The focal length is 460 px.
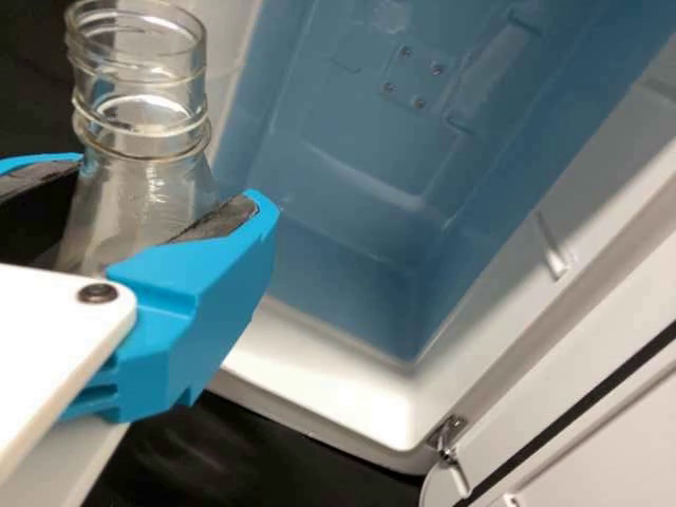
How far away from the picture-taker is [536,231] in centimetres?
29.5

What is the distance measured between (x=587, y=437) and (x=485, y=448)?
7.3cm

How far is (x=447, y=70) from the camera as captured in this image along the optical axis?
39.2 centimetres

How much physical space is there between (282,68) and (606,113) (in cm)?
25.3

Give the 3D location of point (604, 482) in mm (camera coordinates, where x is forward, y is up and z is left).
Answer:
(217, -107, -124)

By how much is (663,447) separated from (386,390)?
17.6cm

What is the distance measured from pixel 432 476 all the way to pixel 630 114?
0.257 m

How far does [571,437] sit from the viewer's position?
0.773ft

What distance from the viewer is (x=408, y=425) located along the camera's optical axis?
1.061ft

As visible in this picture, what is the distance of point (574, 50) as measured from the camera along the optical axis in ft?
1.180

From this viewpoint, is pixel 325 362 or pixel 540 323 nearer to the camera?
pixel 540 323

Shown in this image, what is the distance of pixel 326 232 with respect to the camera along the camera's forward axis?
1.556ft

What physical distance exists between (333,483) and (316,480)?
0.038ft

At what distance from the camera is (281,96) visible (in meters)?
0.421

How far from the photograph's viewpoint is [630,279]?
220 mm

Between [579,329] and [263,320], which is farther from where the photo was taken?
[263,320]

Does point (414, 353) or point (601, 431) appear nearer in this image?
point (601, 431)

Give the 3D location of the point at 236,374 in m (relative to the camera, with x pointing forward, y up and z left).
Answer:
(0.304, -0.081, 0.068)

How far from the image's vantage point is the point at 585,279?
238mm

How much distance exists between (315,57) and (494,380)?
0.984ft

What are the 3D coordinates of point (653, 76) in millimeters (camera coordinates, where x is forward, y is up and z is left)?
(244, 92, -165)
